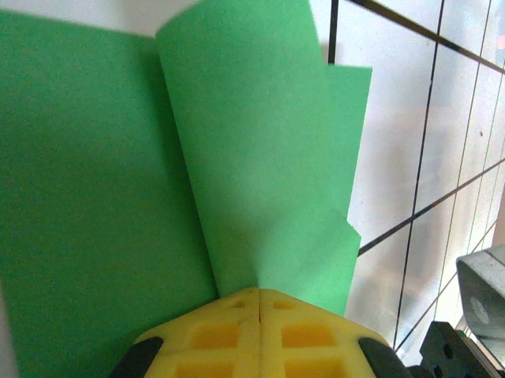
the green paper seen at (104, 260) L-R distance from jaws (inches; use signs: + is left) = 1.2
wrist-cam vertical offset from the gripper's centerline to the green paper seen at (104, 260) (inches; positive means up) = 1.3
